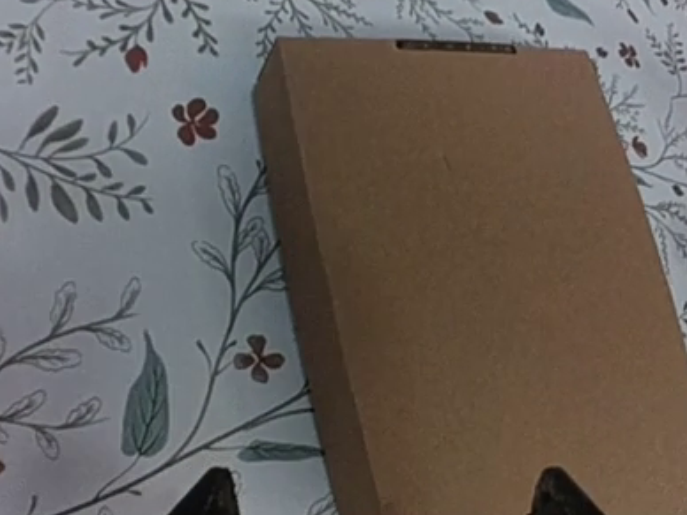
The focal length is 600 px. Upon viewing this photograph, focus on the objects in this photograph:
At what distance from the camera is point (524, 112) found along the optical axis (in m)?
0.199

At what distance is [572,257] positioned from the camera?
18.8cm

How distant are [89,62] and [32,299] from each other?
0.081m

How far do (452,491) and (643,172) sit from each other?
19.1 centimetres

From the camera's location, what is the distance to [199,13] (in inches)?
8.00

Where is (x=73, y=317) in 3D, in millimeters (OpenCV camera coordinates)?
(-77, 19, 162)

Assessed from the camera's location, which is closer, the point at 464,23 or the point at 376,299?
the point at 376,299

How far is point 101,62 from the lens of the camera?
185 mm

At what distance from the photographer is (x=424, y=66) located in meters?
0.189

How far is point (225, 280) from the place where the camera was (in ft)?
0.596

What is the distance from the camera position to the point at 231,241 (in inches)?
7.30

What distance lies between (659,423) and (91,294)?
187 millimetres

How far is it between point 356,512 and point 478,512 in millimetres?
33

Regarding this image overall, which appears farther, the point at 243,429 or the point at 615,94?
the point at 615,94

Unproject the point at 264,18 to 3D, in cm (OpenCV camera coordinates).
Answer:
(-3.0, -8.9, 21.3)

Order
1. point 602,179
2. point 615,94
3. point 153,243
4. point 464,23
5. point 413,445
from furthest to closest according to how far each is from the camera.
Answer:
point 615,94
point 464,23
point 602,179
point 153,243
point 413,445

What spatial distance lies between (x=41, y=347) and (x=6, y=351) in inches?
0.42

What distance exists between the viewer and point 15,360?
0.153m

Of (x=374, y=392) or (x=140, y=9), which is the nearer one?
(x=374, y=392)

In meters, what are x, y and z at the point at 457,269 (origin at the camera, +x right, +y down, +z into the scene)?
(0.033, 0.004, 0.173)

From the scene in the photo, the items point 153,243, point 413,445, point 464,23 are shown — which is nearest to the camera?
point 413,445

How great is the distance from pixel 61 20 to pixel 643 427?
242 mm

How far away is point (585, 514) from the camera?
78 mm
